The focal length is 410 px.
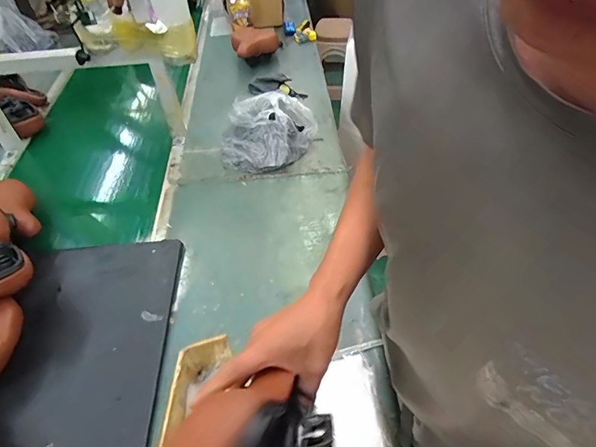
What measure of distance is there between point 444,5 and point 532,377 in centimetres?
21.3

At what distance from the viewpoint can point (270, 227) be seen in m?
1.048

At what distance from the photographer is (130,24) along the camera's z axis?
100.5cm

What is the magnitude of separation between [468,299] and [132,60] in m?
1.134

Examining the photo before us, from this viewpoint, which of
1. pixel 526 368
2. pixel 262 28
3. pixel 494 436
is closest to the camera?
pixel 526 368

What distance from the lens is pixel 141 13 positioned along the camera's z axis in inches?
39.36

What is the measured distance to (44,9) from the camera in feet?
6.013

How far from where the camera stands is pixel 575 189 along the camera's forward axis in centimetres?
18.2

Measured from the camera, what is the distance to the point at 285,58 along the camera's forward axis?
158.3cm

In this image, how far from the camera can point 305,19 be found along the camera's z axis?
180.1 centimetres

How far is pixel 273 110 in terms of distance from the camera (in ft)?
3.770

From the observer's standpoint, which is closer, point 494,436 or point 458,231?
point 458,231

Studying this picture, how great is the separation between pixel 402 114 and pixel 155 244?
83.4cm

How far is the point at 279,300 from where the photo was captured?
0.894 meters

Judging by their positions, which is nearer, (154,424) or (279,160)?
(154,424)

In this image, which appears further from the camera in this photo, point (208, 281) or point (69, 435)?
point (208, 281)

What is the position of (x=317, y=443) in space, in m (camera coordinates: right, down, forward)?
(0.017, 0.197, 0.363)

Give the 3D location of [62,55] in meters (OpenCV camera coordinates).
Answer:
(-0.673, -0.481, 1.157)

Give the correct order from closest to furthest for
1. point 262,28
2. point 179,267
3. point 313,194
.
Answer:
1. point 179,267
2. point 313,194
3. point 262,28

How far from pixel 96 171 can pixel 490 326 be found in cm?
206.1

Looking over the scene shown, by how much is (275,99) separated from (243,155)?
0.189m

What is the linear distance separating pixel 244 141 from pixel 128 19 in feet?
1.367

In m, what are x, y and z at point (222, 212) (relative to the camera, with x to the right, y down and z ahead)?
(-0.202, -0.030, 1.087)
